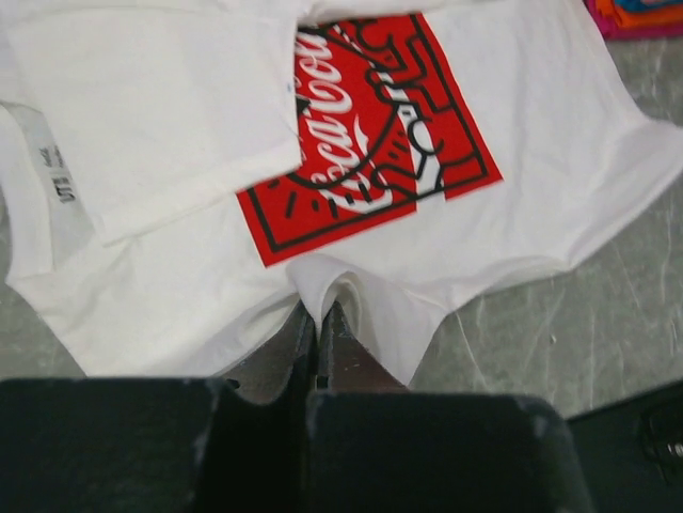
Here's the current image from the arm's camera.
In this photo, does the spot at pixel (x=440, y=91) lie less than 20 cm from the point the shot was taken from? no
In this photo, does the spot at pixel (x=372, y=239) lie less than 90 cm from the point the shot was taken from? yes
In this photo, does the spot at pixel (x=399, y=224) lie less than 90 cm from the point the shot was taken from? yes
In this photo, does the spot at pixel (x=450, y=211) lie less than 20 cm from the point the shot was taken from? no
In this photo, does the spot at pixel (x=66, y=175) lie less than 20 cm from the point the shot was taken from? no
